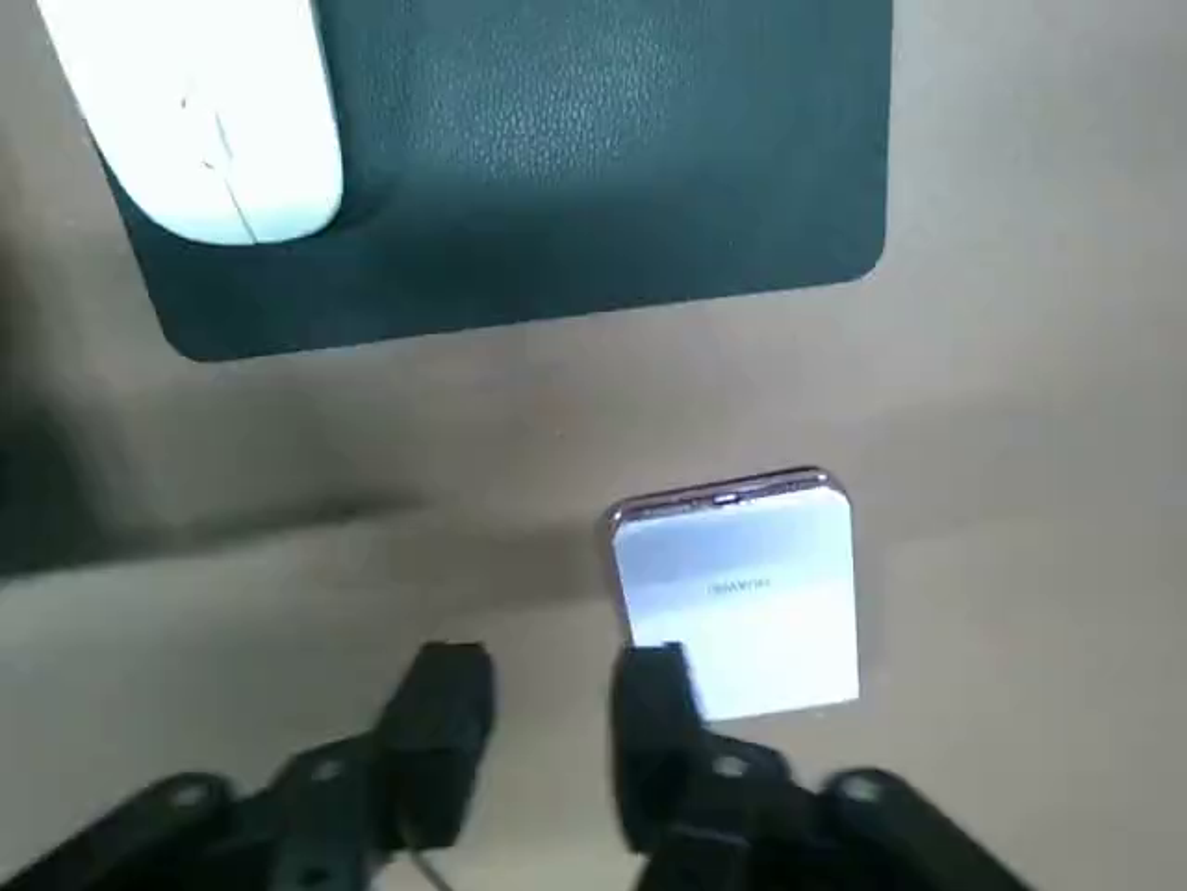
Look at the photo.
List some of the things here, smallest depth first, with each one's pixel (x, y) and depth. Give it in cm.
- white computer mouse: [216, 117]; 16.4 cm
- dark green mouse pad: [507, 162]; 19.1 cm
- silver smartphone: [752, 576]; 23.0 cm

